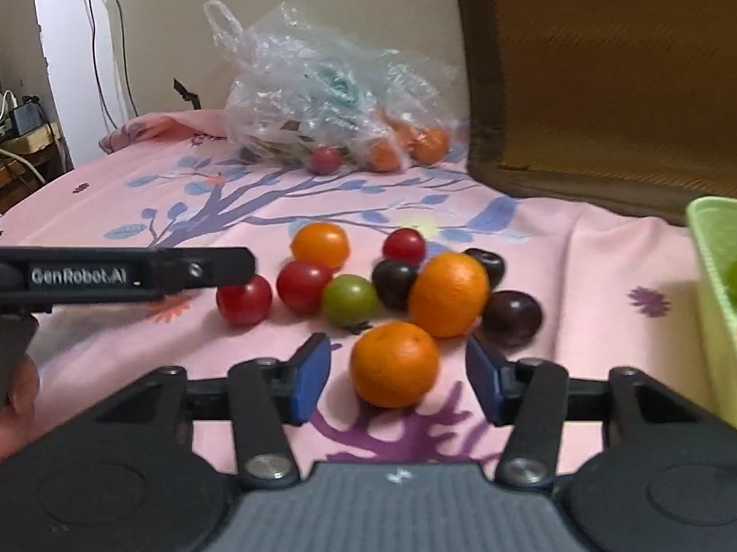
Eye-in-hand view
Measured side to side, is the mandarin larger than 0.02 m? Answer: Yes
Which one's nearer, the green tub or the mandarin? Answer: mandarin
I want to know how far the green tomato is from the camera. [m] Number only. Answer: 0.202
